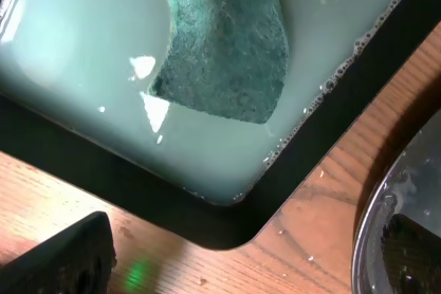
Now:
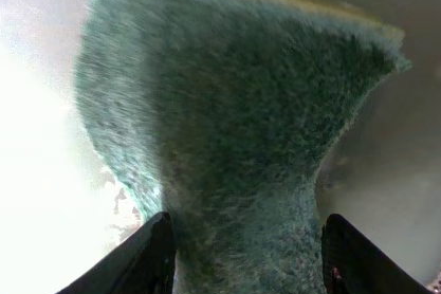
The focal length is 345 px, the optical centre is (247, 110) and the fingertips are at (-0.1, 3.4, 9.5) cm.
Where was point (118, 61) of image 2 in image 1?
out of view
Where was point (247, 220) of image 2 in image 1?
out of view
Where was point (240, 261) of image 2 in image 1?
[239, 19]
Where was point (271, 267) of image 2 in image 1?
[254, 29]
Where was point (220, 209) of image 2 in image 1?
out of view
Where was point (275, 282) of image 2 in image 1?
[257, 40]
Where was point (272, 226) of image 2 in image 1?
[254, 3]
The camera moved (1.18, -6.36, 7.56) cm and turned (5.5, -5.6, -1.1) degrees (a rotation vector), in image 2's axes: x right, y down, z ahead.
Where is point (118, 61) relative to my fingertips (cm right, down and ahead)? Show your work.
Match in image 1: out of view, so can't triangulate
Estimated depth ≈ 7.8 cm
Right of the camera = (x - centre x) * depth / focal length = (118 - 247) * 7.8 / 345 = -2.9 cm
Down from the camera = (y - centre y) * depth / focal length = (61 - 110) * 7.8 / 345 = -1.1 cm
Offset = (right, down, depth) - fingertips = (-2.9, -1.1, 7.8) - (-0.1, 3.4, 9.5) = (-2.8, -4.5, -1.7) cm
Between the fingers? no
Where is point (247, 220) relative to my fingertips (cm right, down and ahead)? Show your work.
Match in image 1: out of view, so can't triangulate
Estimated depth ≈ 8.8 cm
Right of the camera = (x - centre x) * depth / focal length = (247 - 247) * 8.8 / 345 = 0.0 cm
Down from the camera = (y - centre y) * depth / focal length = (220 - 110) * 8.8 / 345 = 2.8 cm
Offset = (right, down, depth) - fingertips = (0.0, 2.8, 8.8) - (-0.1, 3.4, 9.5) = (0.1, -0.6, -0.7) cm
Between the fingers? yes
